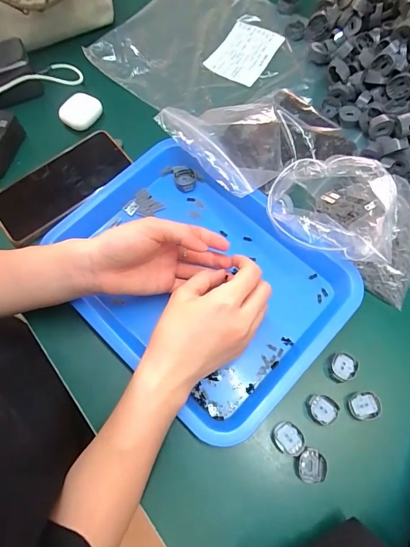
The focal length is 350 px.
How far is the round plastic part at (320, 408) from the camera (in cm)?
33.2
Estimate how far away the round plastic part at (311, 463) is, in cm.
31.7
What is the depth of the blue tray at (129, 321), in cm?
36.6
